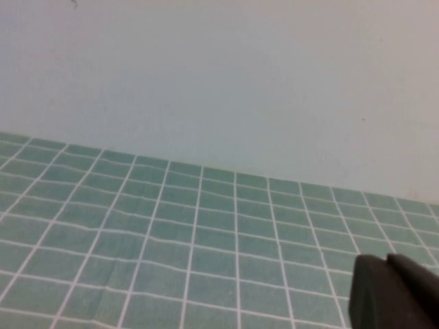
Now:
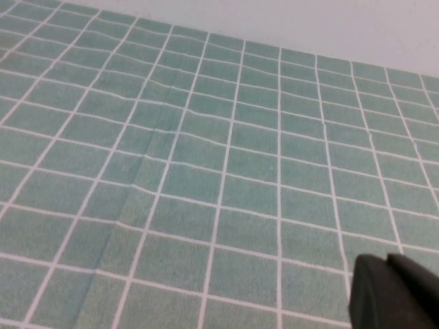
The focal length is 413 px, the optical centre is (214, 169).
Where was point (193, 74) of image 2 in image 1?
[155, 201]
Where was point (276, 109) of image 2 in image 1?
[233, 231]
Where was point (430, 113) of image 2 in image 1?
[375, 228]
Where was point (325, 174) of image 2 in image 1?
[282, 296]
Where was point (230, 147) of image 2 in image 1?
[191, 272]
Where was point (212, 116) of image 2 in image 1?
[173, 242]
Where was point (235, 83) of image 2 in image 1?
[195, 207]
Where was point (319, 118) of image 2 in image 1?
[274, 238]
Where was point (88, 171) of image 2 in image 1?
[49, 307]
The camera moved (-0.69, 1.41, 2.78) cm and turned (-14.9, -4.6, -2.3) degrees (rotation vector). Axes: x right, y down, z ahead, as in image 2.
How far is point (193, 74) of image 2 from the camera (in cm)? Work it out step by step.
Match in image 1: (155, 201)
Lens distortion: small
Corrected for the turn = (155, 201) rotated by (14.9, 4.6, 2.3) degrees = (189, 91)
Parallax in y = 91 - 74 = 17 px
Pixels from centre = 91 - 169 = -78 px
Depth = (focal length * move down - pixels from centre * move ahead) / parallax = (413 * 1.41 - (-78) * 2.78) / 17 = (582.33 - (-216.84)) / 17 = 799.17 / 17 = 47.0 cm
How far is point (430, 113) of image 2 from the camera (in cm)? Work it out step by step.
Match in image 1: (375, 228)
Lens distortion: small
Corrected for the turn = (375, 228) rotated by (14.9, 4.6, 2.3) degrees = (413, 127)
Parallax in x = 413 - 430 = -17 px
Pixels from centre = 413 - 214 = 199 px
Depth = (focal length * move right - pixels from centre * move ahead) / parallax = (413 * (-0.69) - 199 * 2.78) / (-17) = (-284.97 - 553.22) / (-17) = -838.19 / (-17) = 49.3 cm
